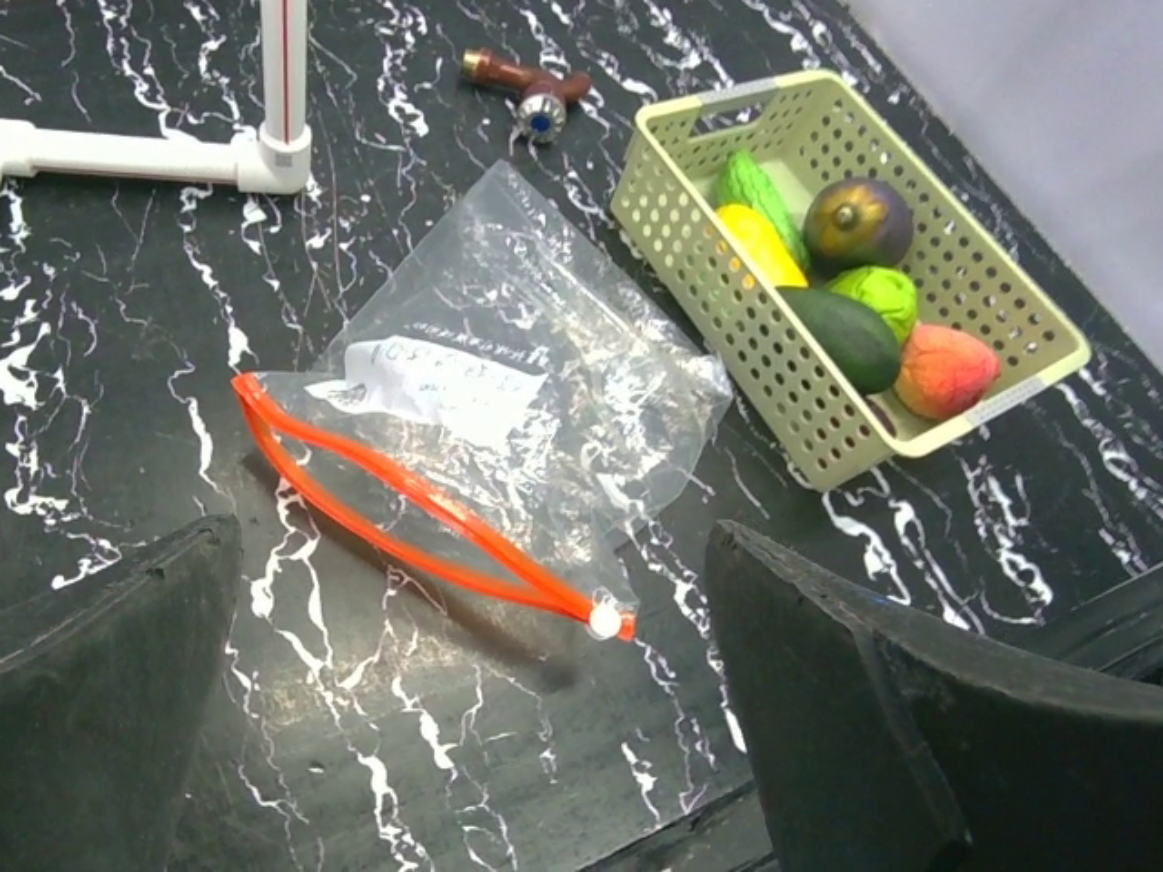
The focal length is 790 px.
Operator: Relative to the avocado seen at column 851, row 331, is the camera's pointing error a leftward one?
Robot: yes
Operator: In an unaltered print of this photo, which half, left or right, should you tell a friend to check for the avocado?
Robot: right
